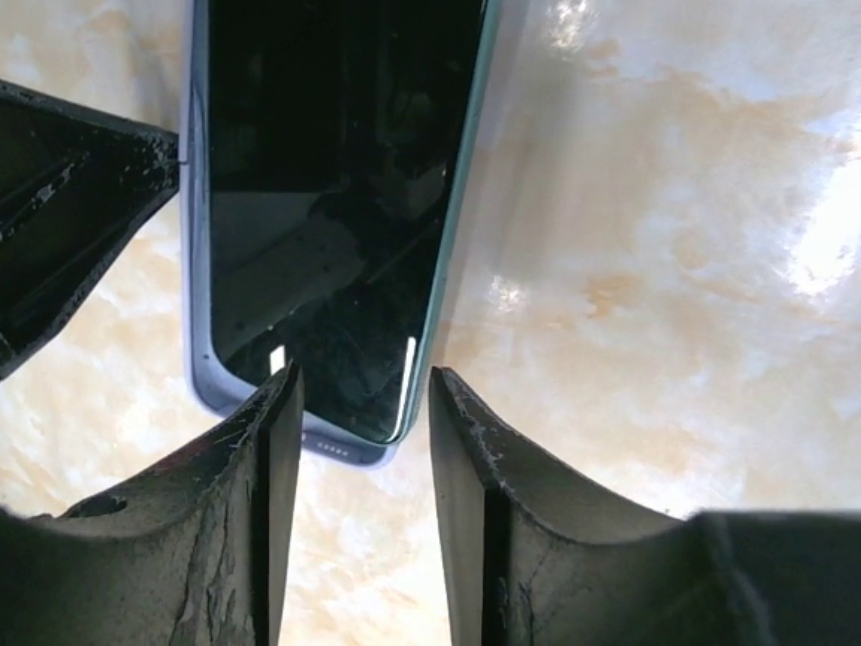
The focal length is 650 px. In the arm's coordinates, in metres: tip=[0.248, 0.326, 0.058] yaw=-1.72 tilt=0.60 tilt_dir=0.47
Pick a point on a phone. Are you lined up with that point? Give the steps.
Phone: pixel (341, 36)
Spot straight below the gripper: (405, 332)
Error right in the image ≈ -0.015 m
Error up in the image ≈ 0.074 m
Image right, in the arm's axes = (cos(yaw), sin(yaw)) = (cos(-1.72), sin(-1.72)) = (-0.149, -0.989)
Image up, in the arm's axes = (-sin(yaw), cos(yaw)) = (0.989, -0.149)
Move = error right × image right + error up × image up = -0.015 × (-0.149, -0.989) + 0.074 × (0.989, -0.149) = (0.075, 0.004) m
Goal = tip + move = (0.248, 0.326) + (0.075, 0.004) = (0.323, 0.330) m
Length of the move = √(0.075² + 0.004²) = 0.075 m
Lined up (within 0.02 m)? 0.075 ≥ 0.02, so no
